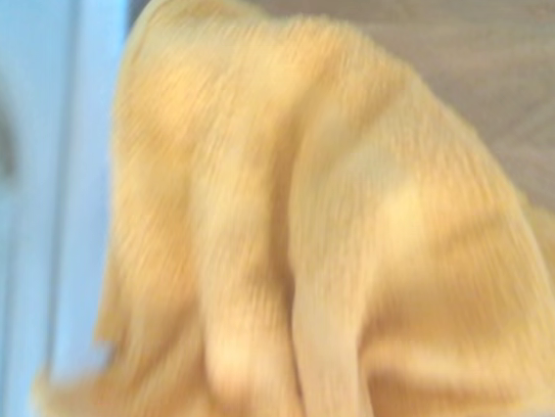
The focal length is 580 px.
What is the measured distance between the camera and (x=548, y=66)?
10.07 inches

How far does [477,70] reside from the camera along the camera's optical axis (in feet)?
0.84

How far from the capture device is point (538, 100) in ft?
0.83

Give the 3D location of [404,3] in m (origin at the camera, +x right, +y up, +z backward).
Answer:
(0.056, 0.091, -0.259)

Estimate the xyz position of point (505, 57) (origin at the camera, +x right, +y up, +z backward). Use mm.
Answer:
(100, 66, -256)

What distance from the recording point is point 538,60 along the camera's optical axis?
10.07 inches

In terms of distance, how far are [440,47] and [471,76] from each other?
19mm

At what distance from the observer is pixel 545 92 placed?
254 millimetres

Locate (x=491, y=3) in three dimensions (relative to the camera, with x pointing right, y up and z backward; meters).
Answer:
(0.095, 0.091, -0.259)

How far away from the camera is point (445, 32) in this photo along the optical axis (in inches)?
10.14

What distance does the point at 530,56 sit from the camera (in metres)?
0.26

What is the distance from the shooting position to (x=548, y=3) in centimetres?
26.0

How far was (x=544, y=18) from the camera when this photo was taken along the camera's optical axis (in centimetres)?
25.9
